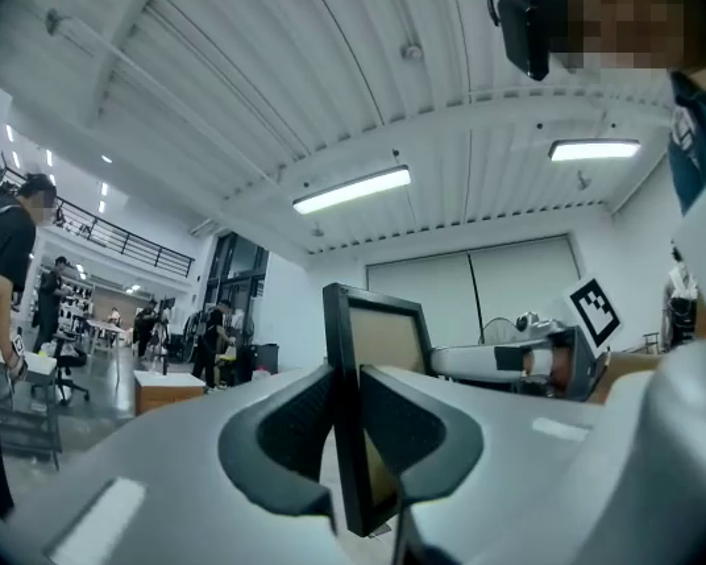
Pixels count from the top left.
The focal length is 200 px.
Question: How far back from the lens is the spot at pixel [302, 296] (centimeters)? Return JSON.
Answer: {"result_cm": 390.9}

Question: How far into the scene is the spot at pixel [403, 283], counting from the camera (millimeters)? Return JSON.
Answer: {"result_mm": 3299}

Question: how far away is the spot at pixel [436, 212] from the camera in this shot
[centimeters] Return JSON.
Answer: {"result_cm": 260.1}

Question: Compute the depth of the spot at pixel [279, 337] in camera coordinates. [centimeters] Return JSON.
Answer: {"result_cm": 386.2}

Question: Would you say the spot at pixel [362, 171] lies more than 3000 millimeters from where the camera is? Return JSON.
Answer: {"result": false}

